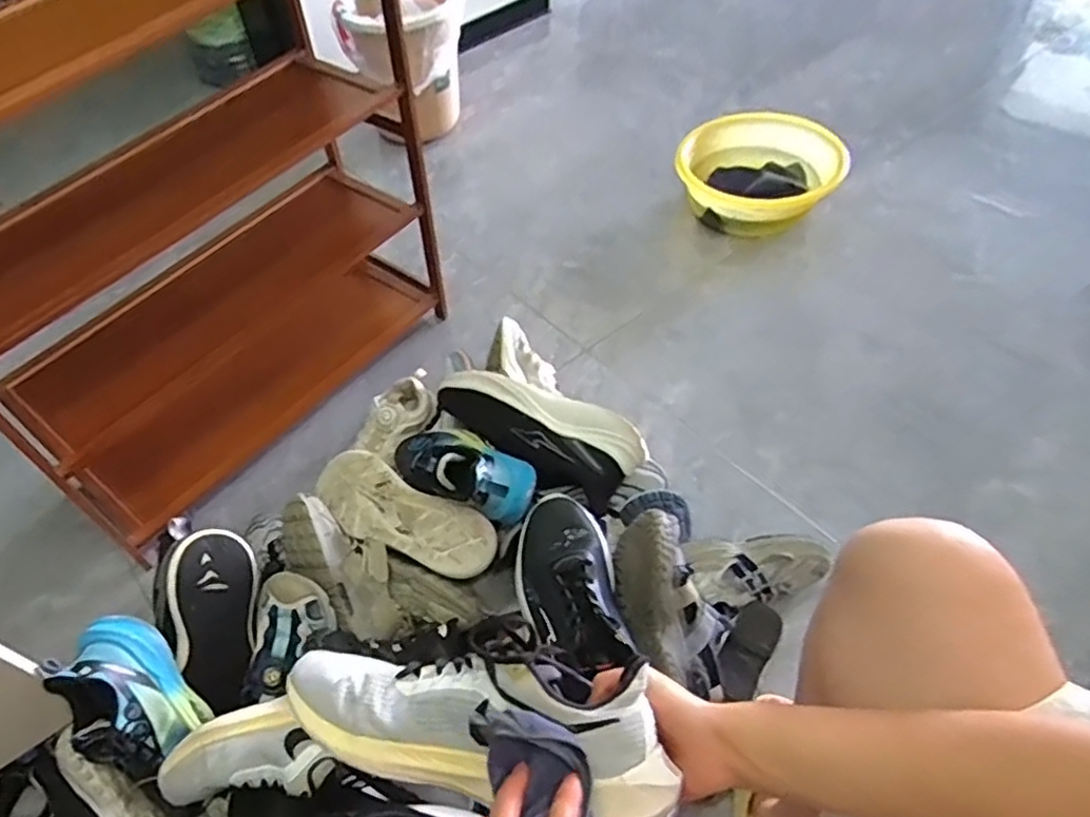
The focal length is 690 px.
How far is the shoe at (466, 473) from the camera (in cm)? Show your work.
Opposite edges: (400, 442), (533, 504)
Actual size across the line of sight ~ 19.6 cm
Size in pixels = sqrt((533 - 400)**2 + (504 - 442)**2) = 147 px
Distance = focal length * actual size / size in pixels = 690 * 19.6 / 147 = 92.0 cm
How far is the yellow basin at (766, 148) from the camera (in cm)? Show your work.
Opposite edges: (674, 170), (850, 170)
Actual size across the line of sight ~ 34.4 cm
Size in pixels = 850 - 674 = 176 px
Distance = focal length * actual size / size in pixels = 690 * 34.4 / 176 = 134.9 cm
